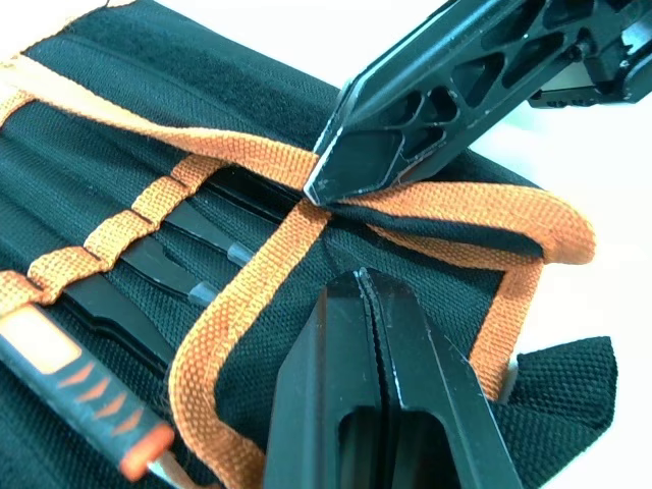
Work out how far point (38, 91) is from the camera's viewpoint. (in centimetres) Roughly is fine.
12 cm.
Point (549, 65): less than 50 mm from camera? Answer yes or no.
No
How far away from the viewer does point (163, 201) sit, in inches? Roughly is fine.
4 in.
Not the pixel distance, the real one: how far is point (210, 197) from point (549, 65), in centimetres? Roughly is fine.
That's roughly 9 cm.
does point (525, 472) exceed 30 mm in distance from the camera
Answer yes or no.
Yes
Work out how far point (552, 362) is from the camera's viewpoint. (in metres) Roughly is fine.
0.09 m from the camera.
